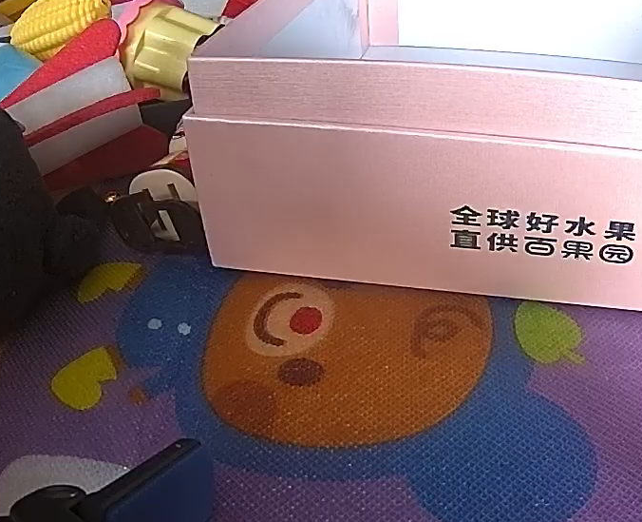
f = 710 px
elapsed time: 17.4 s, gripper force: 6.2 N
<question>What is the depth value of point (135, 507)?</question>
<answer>10.0 centimeters</answer>
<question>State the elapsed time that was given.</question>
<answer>The elapsed time given is 17.4 s.</answer>
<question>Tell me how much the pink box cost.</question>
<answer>I can't tell the price of the pink box from this photo.</answer>
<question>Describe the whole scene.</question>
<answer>An open pink box with dark Chinese characters on its front sits on a purple mat printed with a cartoon face in blue and orange. To the left is a clutter of colorful items, including a yellow corn cob and some red and white pieces. Dark objects show along the left edge and in the bottom left corner.</answer>
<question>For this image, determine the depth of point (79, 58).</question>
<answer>25.6 centimeters</answer>
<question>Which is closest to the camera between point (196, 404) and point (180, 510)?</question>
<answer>Point (180, 510)</answer>
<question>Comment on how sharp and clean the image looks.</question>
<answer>The image is somewhat soft and grainy, though the larger shapes and printed characters are still clear.</answer>
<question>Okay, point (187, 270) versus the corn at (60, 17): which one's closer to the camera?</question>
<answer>Point (187, 270)</answer>
